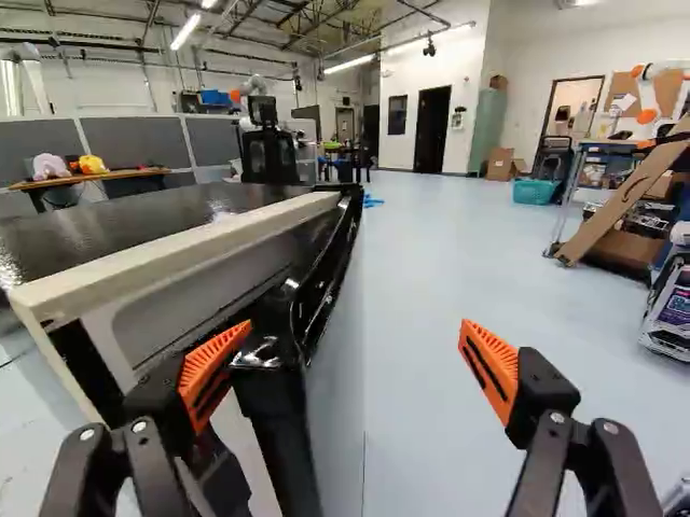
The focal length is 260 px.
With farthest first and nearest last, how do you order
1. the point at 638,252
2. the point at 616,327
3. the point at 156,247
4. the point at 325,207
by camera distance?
the point at 638,252
the point at 616,327
the point at 325,207
the point at 156,247

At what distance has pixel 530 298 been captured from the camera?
158.3cm

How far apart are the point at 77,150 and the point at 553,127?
7.528m

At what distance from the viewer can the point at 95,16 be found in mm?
4826

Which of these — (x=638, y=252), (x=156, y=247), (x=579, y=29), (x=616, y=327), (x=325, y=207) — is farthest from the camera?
(x=579, y=29)

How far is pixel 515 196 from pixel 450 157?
3.089 m

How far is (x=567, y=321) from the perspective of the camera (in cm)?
139.1

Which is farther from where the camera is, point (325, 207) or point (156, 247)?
point (325, 207)

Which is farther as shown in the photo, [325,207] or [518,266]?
[518,266]

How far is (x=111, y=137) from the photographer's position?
224.6 centimetres

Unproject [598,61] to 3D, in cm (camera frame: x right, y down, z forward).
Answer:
(449.2, -382.7, 454.1)

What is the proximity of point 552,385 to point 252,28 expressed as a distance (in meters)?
9.349

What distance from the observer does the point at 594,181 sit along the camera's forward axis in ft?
12.083

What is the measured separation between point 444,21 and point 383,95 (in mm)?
2225

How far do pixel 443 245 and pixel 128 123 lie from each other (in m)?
3.096

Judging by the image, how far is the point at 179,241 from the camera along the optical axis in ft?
0.814

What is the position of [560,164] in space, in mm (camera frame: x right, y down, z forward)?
(3043, -1558, 3785)

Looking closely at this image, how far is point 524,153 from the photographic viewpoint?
18.953 feet

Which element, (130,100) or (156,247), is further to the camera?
(130,100)

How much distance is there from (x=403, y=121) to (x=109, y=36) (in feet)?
22.600

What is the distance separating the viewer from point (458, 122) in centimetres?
606.1

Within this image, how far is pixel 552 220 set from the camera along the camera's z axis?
10.205ft

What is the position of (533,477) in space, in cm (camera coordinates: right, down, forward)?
(5.9, 6.9, 8.3)
